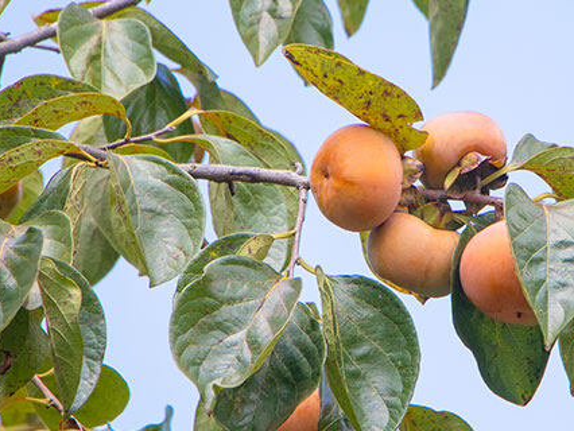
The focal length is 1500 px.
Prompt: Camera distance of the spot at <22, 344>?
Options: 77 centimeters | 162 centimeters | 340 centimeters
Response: 77 centimeters

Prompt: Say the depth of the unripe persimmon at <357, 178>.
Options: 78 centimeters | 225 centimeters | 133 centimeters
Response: 78 centimeters

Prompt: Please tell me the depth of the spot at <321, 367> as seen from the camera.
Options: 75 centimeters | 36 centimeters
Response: 75 centimeters

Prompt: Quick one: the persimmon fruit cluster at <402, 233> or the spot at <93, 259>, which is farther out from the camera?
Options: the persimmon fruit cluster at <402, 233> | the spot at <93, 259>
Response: the spot at <93, 259>

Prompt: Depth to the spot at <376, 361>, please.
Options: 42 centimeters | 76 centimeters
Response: 76 centimeters

